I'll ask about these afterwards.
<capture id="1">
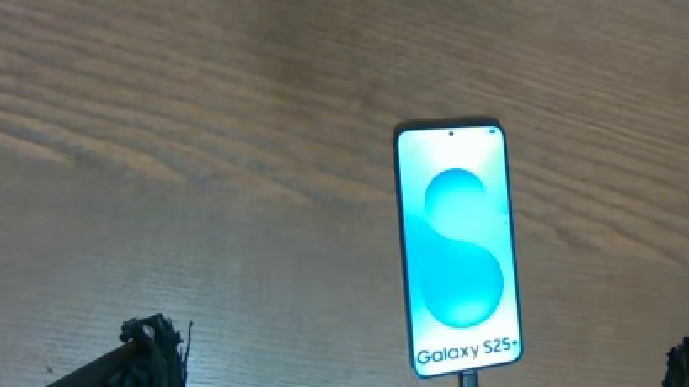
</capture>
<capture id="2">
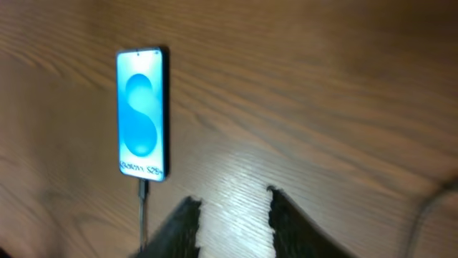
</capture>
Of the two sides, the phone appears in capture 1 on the right.
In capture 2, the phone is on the left.
